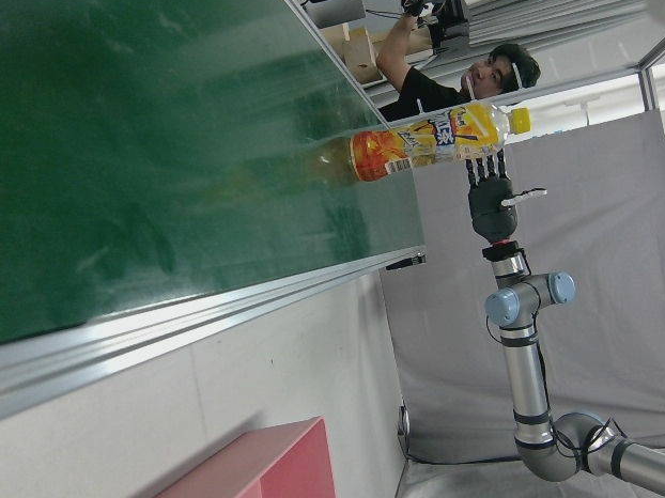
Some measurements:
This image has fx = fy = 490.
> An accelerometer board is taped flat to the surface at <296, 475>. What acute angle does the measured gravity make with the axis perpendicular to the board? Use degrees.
89
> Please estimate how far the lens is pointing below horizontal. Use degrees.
15
